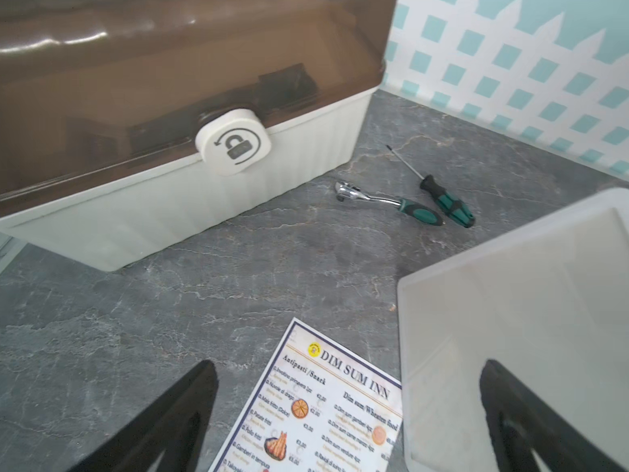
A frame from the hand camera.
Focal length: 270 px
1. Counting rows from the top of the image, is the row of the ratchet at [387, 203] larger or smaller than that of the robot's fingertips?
Smaller.
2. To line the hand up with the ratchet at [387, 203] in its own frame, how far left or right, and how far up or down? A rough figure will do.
Right by 5 centimetres, down by 5 centimetres.
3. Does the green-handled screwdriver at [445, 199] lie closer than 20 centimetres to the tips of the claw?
no
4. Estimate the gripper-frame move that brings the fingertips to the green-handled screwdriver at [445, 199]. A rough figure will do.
Right by 14 centimetres, down by 5 centimetres, forward by 28 centimetres.
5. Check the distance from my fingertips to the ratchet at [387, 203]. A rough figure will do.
Approximately 27 centimetres.
